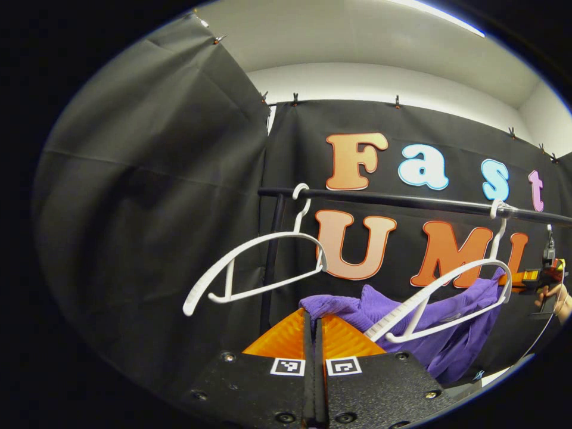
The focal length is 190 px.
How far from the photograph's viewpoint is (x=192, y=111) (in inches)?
16.61

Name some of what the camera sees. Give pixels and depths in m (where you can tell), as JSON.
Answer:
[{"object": "purple garment", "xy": [374, 309]}, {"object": "empty hanger", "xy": [255, 261]}, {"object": "black rail", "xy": [410, 203], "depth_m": 0.205}]

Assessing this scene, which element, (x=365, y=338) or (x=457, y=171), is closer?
(x=365, y=338)

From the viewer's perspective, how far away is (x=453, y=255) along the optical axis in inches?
19.58

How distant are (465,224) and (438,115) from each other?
616mm

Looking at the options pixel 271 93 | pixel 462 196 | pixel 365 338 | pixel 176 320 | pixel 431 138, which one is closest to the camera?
pixel 365 338

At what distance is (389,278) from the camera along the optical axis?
1.944 ft

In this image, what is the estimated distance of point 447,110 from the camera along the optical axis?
586 mm

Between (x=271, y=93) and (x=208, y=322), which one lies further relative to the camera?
(x=271, y=93)

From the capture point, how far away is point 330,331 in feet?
0.311

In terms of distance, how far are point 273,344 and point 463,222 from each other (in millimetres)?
801

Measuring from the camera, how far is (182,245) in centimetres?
47.8

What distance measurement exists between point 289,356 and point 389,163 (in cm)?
76.9

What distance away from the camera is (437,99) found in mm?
608

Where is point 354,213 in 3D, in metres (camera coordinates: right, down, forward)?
(0.251, -0.004, 0.672)

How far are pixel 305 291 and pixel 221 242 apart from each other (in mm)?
456

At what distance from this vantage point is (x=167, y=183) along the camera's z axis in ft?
1.358

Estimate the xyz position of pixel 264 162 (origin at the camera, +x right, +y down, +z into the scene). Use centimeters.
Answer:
(-10.7, -27.1, 85.7)
